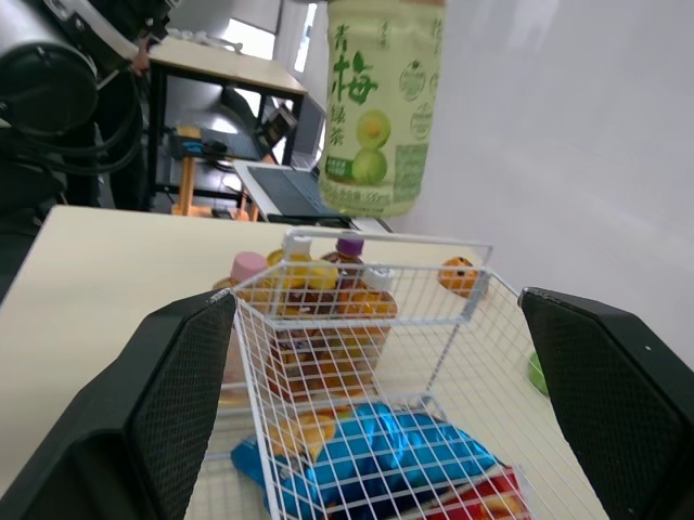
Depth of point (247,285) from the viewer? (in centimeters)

29.4cm

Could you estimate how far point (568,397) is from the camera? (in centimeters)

8.3cm

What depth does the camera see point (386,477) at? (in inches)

11.9in

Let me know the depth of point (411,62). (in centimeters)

19.3cm

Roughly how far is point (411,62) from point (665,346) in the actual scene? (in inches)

6.5in

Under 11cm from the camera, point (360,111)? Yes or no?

No

